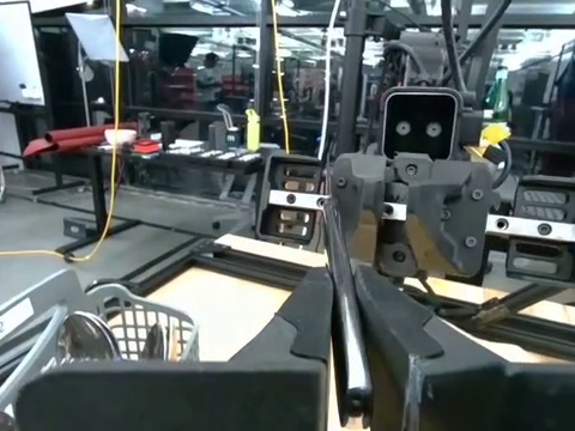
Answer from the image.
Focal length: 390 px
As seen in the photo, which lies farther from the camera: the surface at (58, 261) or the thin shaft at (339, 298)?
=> The surface at (58, 261) is further.
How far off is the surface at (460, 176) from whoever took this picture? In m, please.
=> I'd estimate 0.194m.
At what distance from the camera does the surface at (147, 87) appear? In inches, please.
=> 148.5in.
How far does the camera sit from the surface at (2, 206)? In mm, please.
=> Depth: 3605mm.
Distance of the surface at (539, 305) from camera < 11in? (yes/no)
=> no
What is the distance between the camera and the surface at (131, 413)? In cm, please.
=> It's 3.6cm away.
